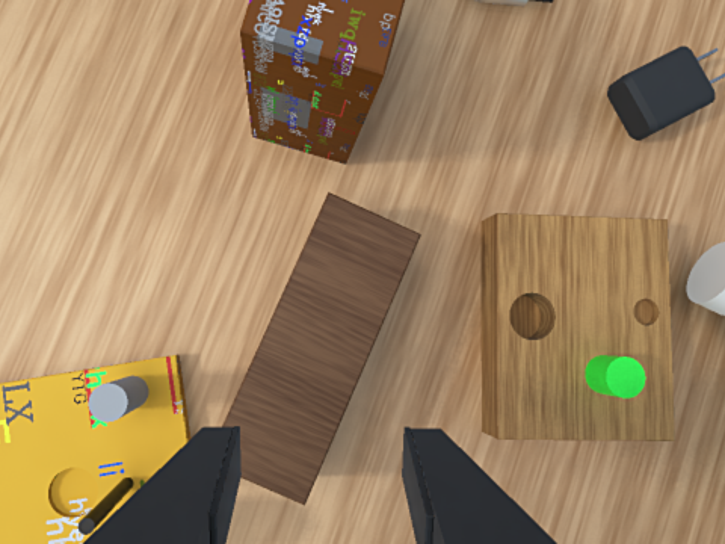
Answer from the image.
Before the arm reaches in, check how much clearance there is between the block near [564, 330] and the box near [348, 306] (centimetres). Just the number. 4.0
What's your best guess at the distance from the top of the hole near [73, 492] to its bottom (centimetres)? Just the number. 0.4
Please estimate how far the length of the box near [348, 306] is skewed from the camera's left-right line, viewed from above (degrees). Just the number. 66
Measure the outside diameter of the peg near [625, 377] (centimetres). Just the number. 1.7
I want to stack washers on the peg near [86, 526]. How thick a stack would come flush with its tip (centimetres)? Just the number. 5.8
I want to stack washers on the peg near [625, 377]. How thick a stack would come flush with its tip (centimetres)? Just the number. 1.7
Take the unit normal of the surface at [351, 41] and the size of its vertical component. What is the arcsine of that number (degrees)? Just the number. 90
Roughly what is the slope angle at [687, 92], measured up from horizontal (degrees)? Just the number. 0
